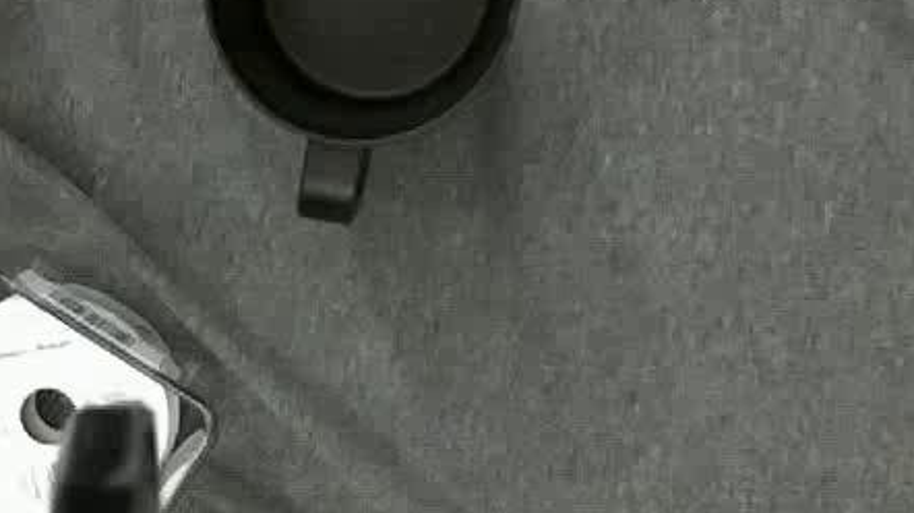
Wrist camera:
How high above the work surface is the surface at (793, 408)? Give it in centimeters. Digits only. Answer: 0.0
